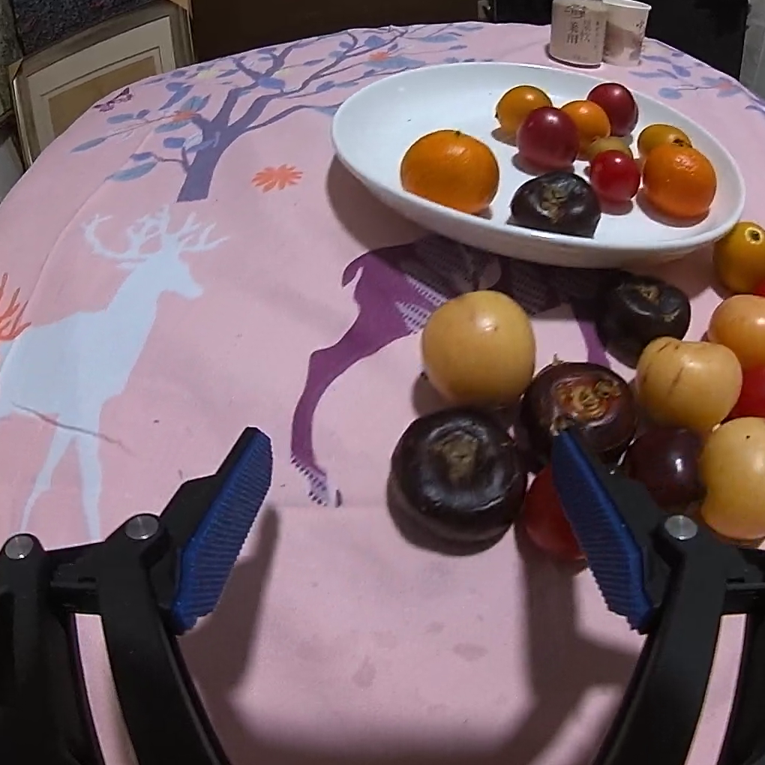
Which has more distance from the camera: the can at [577, 15] or the yellow fruit at [477, 343]? Answer in a sentence.
Answer: The can is the more distant one.
is the yellow fruit at [477, 343] thinner than 20 mm across
Answer: No
